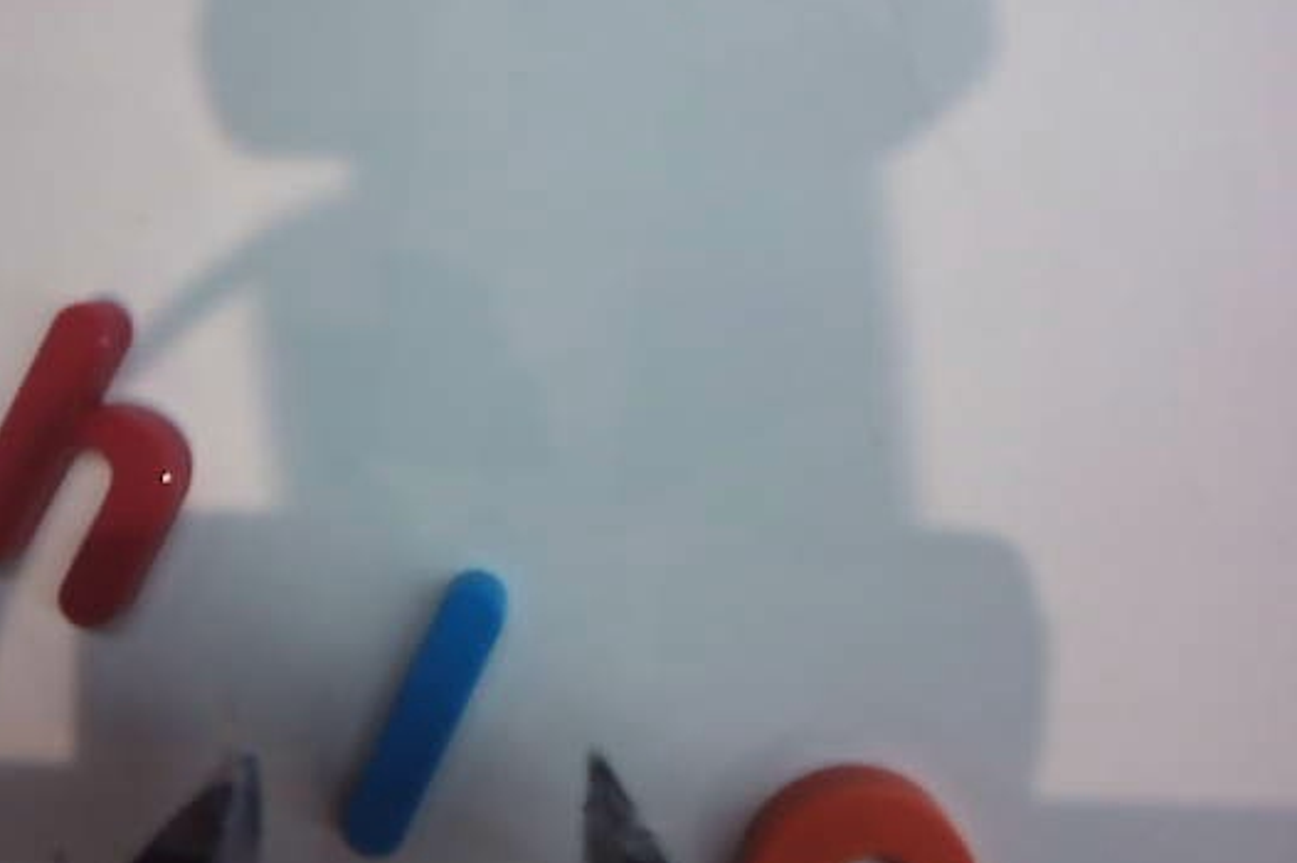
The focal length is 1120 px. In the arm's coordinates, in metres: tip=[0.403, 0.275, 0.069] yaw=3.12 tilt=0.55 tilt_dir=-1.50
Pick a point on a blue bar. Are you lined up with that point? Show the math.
Blue bar: pixel (425, 706)
Spot straight below the gripper: (456, 685)
Error right in the image: about -0.003 m
Error up in the image: about -0.002 m
Image right, in the arm's axes = (cos(yaw), sin(yaw)) = (cos(3.12), sin(3.12)) = (-1.000, 0.022)
Image up, in the arm's axes = (-sin(yaw), cos(yaw)) = (-0.022, -1.000)
Move = error right * image right + error up * image up = -0.003 * (-1.000, 0.022) + (-0.002) * (-0.022, -1.000) = (0.003, 0.002) m
New position = tip + move = (0.403, 0.275) + (0.003, 0.002) = (0.406, 0.277) m
Length of the move = sqrt(0.003^2 + 0.002^2) = 0.004 m
Lined up (within 0.02 m)? 0.004 < 0.02, so yes
